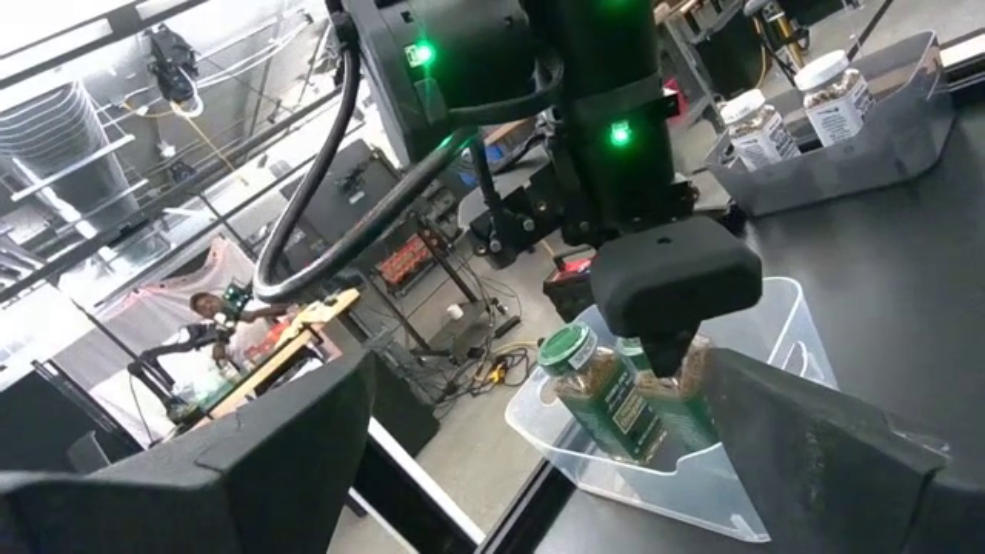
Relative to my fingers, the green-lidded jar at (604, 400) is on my right.
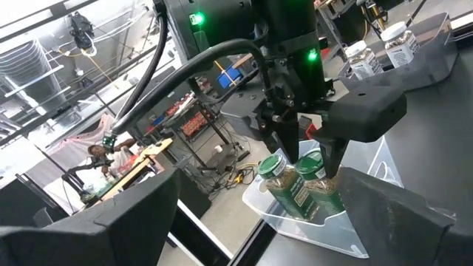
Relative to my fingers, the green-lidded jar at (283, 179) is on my right.
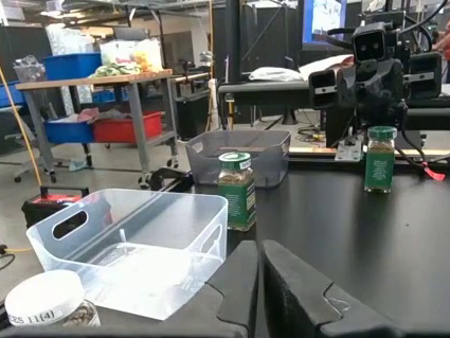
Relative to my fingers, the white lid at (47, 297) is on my left.
